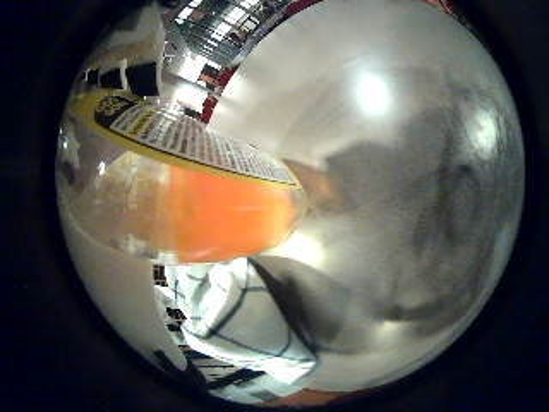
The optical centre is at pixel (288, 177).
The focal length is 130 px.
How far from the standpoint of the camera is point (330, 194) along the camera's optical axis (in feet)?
0.287

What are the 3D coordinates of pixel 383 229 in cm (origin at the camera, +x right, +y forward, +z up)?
(5.2, 6.0, -3.2)

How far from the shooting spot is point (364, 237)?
0.066 m

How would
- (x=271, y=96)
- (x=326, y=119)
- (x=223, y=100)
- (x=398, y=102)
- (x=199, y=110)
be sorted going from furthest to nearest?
(x=199, y=110), (x=223, y=100), (x=271, y=96), (x=326, y=119), (x=398, y=102)

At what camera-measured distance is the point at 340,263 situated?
0.232 feet

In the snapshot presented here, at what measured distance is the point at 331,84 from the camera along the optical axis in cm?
10.4

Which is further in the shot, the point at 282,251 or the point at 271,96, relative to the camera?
the point at 271,96

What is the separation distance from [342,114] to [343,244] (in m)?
0.095

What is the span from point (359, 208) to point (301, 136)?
3.09 inches

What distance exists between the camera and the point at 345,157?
0.280 ft

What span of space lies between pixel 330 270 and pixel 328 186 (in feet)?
0.197

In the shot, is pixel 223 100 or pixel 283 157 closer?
pixel 283 157

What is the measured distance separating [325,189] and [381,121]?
62mm

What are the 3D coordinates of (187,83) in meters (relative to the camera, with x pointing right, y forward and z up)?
(-3.181, 2.693, 2.731)

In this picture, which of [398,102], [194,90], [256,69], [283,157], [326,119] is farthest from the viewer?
[194,90]

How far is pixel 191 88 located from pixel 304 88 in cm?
490.4

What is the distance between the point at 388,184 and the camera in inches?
2.51

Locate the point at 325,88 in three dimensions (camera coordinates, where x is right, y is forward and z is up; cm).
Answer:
(3.2, 10.9, 8.1)

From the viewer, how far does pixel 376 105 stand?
75 millimetres

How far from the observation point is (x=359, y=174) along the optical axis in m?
0.077

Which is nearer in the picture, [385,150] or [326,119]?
[385,150]

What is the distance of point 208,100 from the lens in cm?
185.1

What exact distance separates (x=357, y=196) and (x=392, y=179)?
0.076ft
